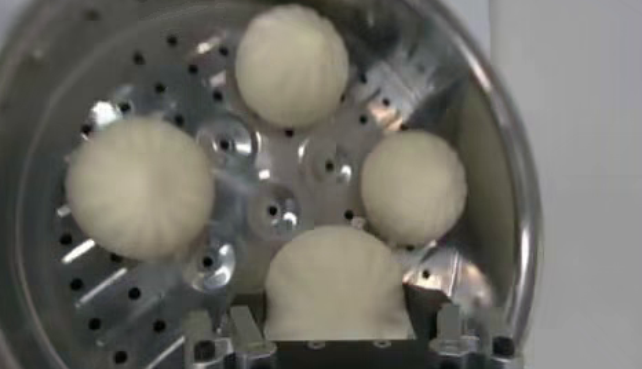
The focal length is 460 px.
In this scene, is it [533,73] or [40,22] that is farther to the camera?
[533,73]

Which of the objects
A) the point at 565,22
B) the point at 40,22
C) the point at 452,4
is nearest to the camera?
the point at 40,22

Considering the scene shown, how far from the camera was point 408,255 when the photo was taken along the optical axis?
1.034 feet

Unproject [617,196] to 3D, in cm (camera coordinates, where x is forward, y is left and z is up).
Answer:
(42.3, -27.8, -1.1)

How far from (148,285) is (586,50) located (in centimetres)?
47.6

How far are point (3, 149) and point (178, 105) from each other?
10.3 cm

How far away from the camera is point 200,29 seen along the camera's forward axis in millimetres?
300

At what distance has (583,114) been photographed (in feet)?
1.535

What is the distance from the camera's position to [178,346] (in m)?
0.257

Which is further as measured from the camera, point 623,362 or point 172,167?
point 623,362

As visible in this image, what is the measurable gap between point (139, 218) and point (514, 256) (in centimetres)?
21.0

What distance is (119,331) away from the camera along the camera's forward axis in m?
0.244

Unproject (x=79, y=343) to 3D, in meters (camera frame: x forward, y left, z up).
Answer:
(0.234, 0.127, -0.084)

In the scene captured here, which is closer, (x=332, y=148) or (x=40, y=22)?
(x=40, y=22)

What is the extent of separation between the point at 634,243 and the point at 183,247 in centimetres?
38.9

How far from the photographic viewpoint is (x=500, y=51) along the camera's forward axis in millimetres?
588

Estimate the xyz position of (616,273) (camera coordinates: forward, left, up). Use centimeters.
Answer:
(41.6, -27.3, -8.2)

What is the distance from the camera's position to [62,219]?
0.247 meters

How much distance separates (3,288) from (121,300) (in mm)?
62

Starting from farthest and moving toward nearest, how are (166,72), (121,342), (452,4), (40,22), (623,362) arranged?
(452,4) → (623,362) → (166,72) → (121,342) → (40,22)

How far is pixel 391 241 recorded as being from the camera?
31.4 cm

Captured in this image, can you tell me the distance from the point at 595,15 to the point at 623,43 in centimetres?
5.0

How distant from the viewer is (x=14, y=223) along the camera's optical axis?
22.3 cm
